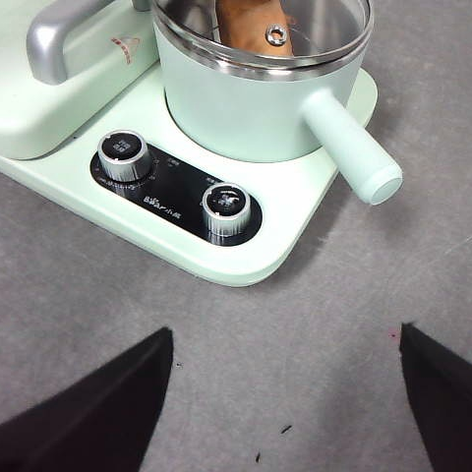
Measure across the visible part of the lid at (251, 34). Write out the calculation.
Physical size ≈ 13.2 cm
Edge pixels: (170, 34), (369, 34)
Size in pixels = 369 - 170 = 199 px
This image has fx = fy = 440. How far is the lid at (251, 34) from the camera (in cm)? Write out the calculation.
Depth = focal length × physical size / size in pixels = 440 × 13.2 / 199 = 29.2 cm
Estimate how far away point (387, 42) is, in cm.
54.4
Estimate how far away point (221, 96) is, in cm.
29.8
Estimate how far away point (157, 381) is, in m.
0.109
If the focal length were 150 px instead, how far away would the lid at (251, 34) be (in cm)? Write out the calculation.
Depth = focal length × physical size / size in pixels = 150 × 13.2 / 199 = 9.9 cm
